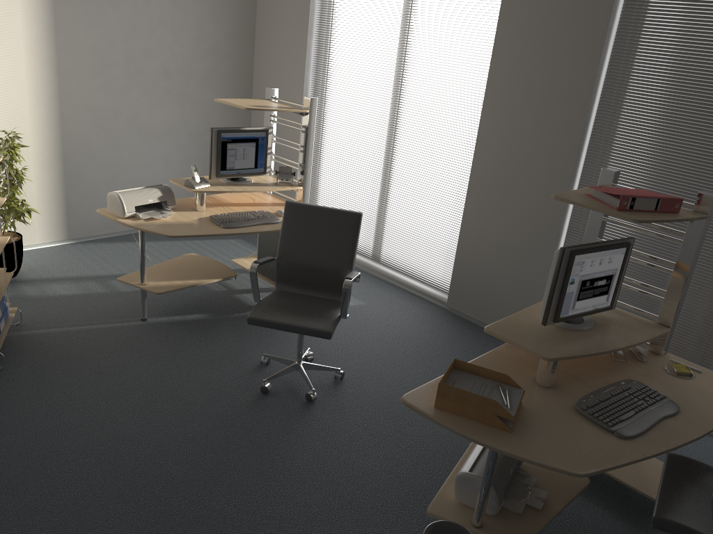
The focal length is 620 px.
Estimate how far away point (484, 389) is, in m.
2.461
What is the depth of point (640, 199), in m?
2.808
